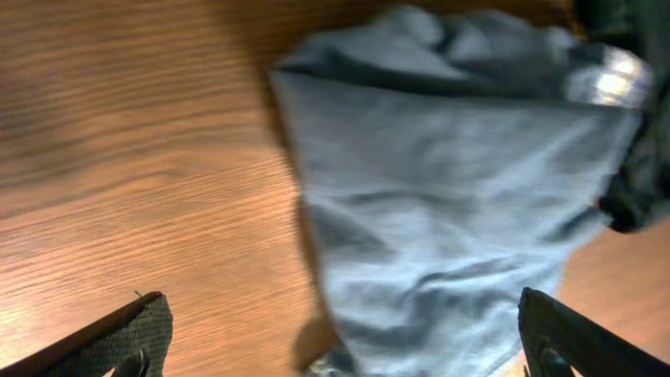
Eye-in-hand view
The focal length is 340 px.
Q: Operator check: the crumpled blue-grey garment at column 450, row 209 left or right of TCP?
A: right
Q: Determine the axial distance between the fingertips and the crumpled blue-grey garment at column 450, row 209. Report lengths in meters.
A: 0.054
